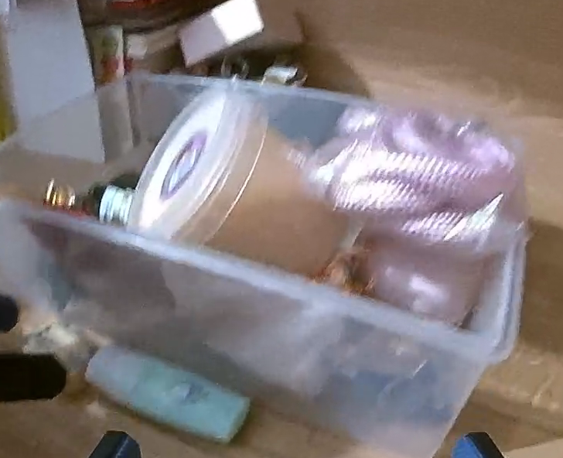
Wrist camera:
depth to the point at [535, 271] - 0.25 m
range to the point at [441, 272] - 0.19 m
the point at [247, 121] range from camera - 0.16 m
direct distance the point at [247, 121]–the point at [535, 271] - 0.20 m
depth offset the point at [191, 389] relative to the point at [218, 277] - 0.03 m
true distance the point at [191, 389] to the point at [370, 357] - 0.08 m
